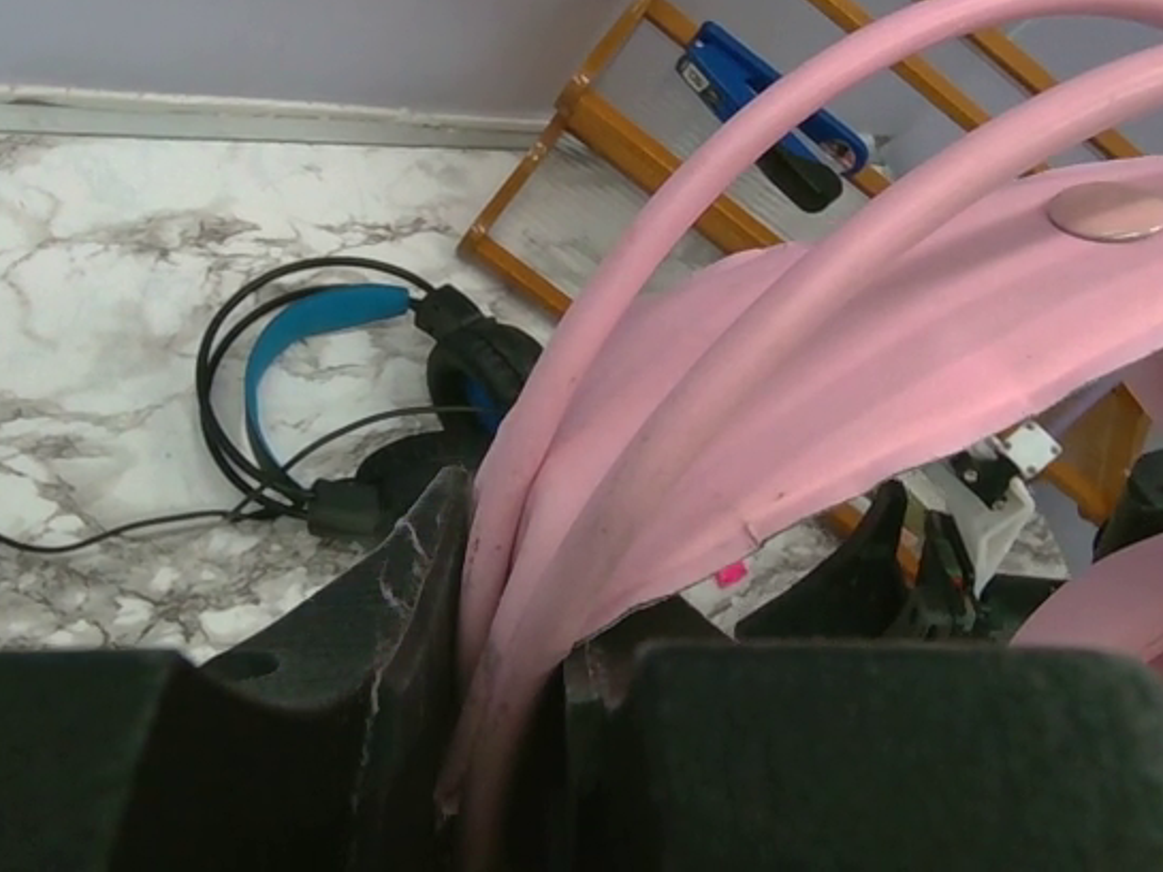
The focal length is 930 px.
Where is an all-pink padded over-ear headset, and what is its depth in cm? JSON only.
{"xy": [730, 397], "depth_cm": 8.6}
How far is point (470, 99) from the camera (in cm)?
75.5
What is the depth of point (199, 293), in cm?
60.3
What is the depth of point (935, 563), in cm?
41.9
